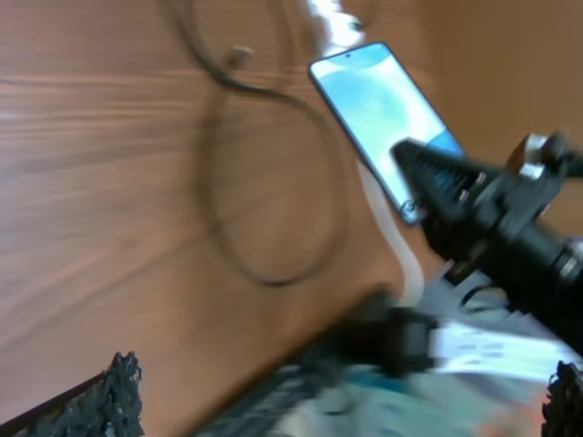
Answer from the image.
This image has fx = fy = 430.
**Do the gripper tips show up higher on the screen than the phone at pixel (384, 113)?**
No.

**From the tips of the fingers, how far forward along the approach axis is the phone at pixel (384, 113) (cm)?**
It's 27.8 cm.

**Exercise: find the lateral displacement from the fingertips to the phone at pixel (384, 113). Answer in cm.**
Roughly 2.8 cm to the right.

